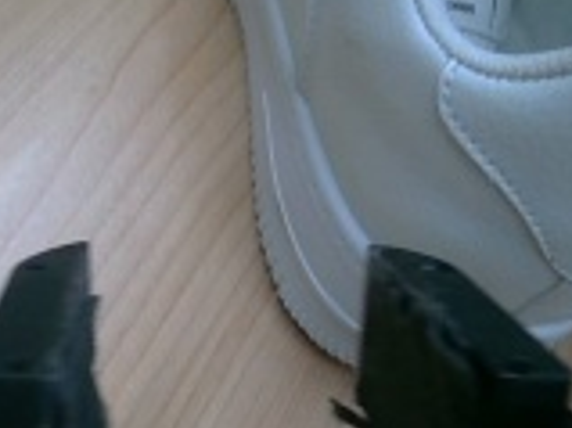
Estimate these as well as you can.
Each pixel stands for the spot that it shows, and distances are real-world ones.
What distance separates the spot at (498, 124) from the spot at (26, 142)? 117 millimetres
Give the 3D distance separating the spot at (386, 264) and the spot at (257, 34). 138 millimetres
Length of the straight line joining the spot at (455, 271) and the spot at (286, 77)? 111 millimetres
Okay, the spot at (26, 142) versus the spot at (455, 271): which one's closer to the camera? The spot at (455, 271)
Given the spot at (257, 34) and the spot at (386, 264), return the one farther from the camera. The spot at (257, 34)
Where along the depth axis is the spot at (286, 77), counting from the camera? 204 millimetres
